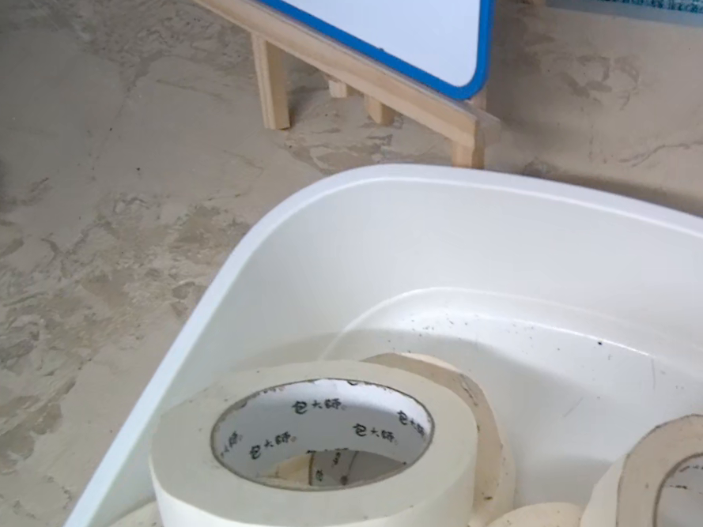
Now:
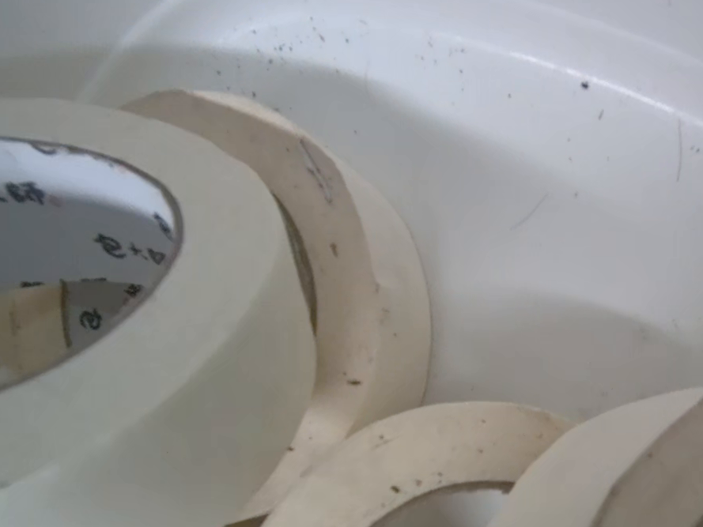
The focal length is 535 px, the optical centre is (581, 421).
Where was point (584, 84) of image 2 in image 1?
[599, 342]
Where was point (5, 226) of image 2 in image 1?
[315, 421]
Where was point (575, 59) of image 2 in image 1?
[593, 331]
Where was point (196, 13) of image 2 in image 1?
[384, 313]
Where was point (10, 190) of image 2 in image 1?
[326, 403]
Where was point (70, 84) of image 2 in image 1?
[318, 350]
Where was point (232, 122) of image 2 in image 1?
[423, 367]
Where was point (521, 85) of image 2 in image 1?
[565, 344]
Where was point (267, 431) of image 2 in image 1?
[471, 508]
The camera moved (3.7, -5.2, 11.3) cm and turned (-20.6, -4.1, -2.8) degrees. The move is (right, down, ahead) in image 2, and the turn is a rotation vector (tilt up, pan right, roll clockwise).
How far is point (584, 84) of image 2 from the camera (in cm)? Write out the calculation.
In image 1: (599, 342)
Lens distortion: small, but non-square pixels can throw off triangulation
Depth by eye ≈ 17.2 cm
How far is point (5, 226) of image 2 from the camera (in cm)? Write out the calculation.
In image 1: (315, 421)
Lens distortion: small, but non-square pixels can throw off triangulation
Depth by eye ≈ 13.2 cm
